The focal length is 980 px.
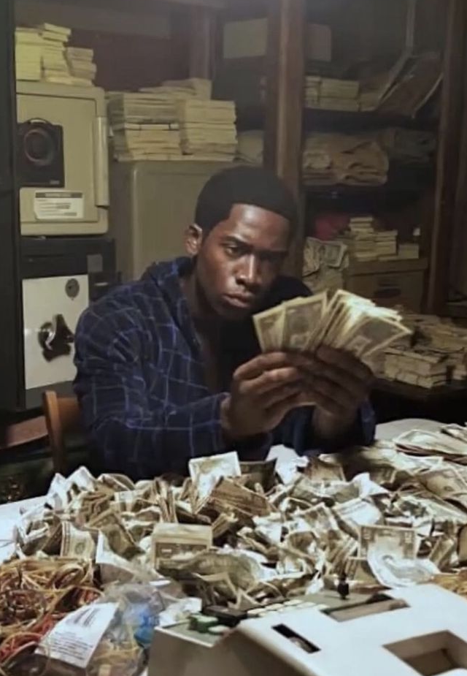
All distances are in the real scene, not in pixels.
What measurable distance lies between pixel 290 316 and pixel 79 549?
46 centimetres

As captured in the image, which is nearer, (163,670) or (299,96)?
(163,670)

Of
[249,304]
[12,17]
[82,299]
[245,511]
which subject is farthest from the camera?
[82,299]

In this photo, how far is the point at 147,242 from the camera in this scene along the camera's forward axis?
2879mm

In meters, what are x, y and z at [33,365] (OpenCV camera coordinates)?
(-0.54, 0.07, 2.66)

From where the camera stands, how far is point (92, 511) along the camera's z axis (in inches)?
48.0

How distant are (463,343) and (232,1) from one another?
1354mm

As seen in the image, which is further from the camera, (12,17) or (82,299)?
(82,299)

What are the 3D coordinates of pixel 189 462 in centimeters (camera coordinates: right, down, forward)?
(-6, 18, 144)

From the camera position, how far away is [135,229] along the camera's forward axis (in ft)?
9.34

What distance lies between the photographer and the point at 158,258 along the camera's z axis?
2.93 metres

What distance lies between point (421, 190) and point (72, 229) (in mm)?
1405

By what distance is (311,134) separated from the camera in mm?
3184

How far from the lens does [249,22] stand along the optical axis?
10.2 ft

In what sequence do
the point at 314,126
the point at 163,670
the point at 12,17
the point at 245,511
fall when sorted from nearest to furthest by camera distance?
the point at 163,670, the point at 245,511, the point at 12,17, the point at 314,126

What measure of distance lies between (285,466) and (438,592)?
653mm

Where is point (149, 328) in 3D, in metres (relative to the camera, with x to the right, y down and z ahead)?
(-0.16, -0.02, 1.89)

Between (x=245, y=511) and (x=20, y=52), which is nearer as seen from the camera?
(x=245, y=511)

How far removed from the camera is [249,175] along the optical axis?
1.99m

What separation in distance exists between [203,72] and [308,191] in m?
0.54

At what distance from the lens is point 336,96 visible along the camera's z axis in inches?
125

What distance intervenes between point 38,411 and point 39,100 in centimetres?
83

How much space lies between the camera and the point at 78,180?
272cm
